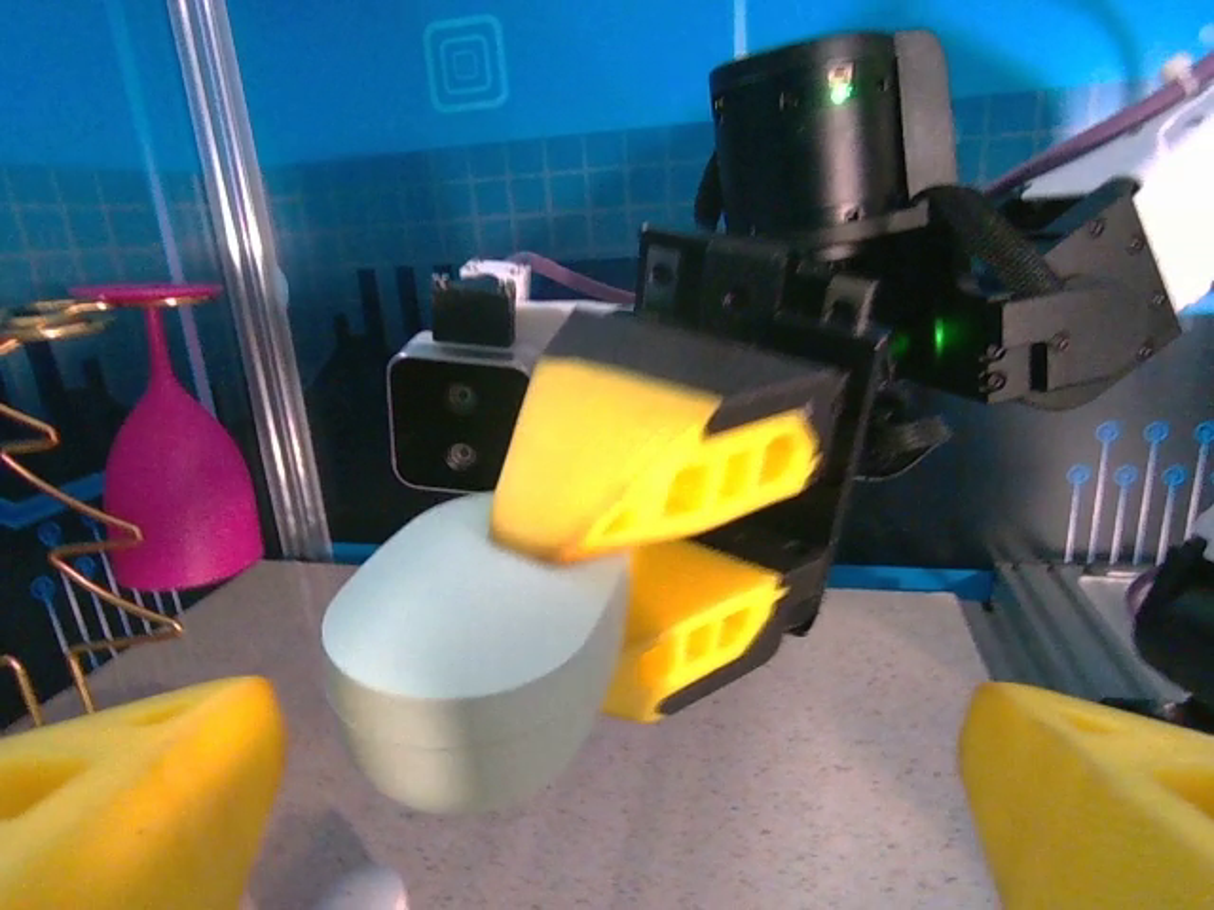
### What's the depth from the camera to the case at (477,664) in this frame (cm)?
9.5 cm.

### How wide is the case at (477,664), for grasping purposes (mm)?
42 mm.

